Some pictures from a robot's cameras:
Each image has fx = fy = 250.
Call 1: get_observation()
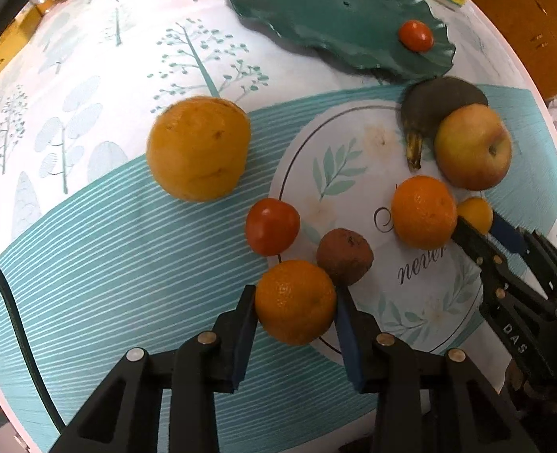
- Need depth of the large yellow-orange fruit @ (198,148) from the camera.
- roughly 0.094 metres
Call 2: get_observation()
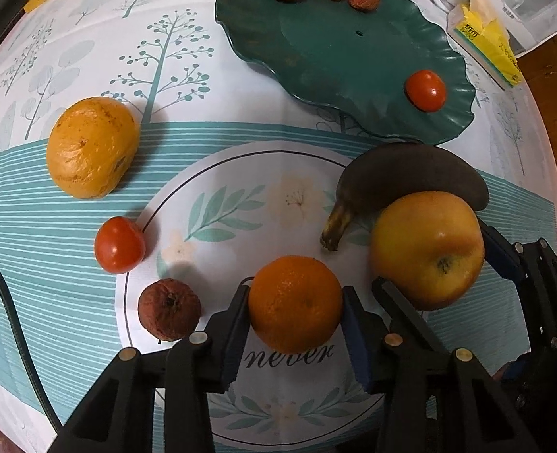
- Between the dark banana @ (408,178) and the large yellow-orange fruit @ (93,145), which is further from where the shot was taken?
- the dark banana
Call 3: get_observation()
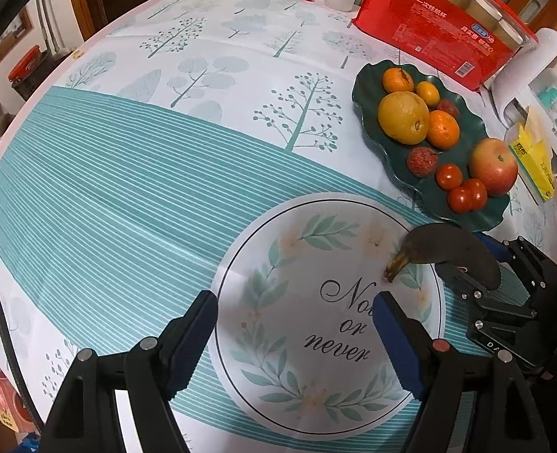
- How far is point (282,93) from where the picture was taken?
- roughly 0.227 metres
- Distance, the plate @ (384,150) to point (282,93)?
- roughly 0.121 metres
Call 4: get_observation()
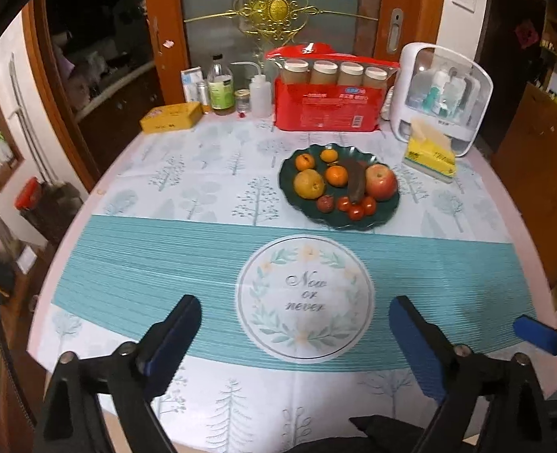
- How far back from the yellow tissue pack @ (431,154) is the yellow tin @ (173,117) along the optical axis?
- roughly 0.150 metres
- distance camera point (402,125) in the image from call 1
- roughly 0.160 metres
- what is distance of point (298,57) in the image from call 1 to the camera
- roughly 0.155 metres
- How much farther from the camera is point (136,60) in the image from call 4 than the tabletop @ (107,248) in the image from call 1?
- 1.300 metres
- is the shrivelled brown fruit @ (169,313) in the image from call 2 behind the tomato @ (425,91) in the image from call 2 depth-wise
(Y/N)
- N
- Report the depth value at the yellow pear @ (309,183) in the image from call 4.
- roughly 0.419 metres
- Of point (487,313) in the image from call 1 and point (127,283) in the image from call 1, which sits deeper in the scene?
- point (127,283) in the image from call 1
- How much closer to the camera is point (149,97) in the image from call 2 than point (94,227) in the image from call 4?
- 0.300 metres
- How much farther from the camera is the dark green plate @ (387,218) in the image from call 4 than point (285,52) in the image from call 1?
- 0.269 metres
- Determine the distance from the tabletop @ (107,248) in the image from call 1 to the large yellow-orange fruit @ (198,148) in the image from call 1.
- roughly 0.093 metres
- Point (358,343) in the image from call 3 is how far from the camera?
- roughly 0.163 metres
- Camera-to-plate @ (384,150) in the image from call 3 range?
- roughly 0.182 metres
